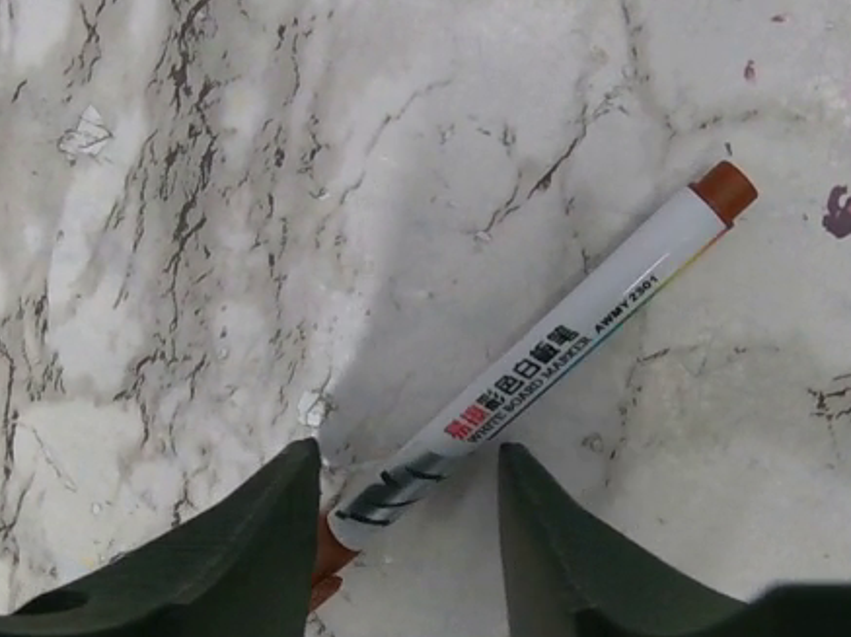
Report fingertip-to-marker at (698, 217) range.
[A] 108 mm
[B] 69 mm
-> B
